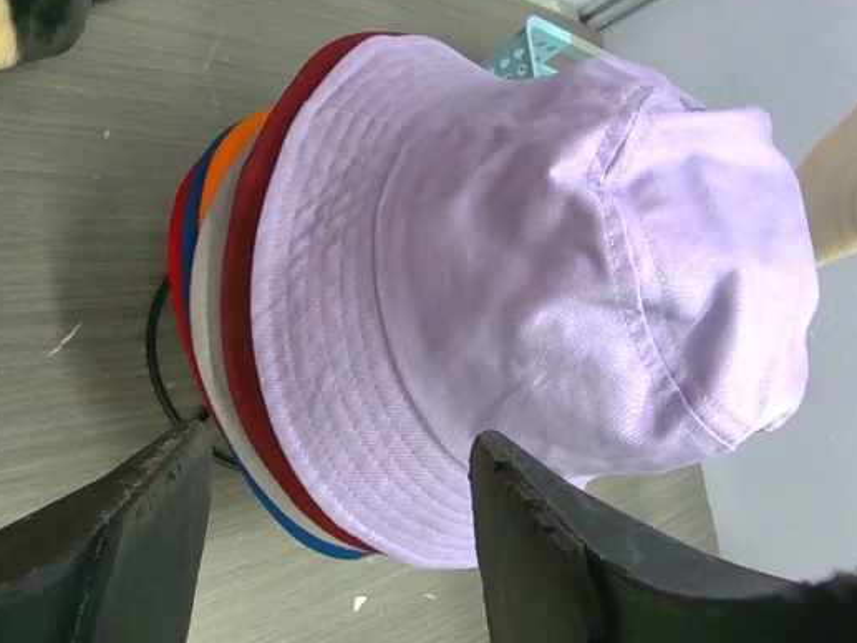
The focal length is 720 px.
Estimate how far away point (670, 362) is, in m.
0.212
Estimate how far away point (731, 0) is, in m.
0.749
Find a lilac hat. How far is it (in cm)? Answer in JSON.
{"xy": [536, 267], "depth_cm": 20.7}
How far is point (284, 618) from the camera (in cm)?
41.6
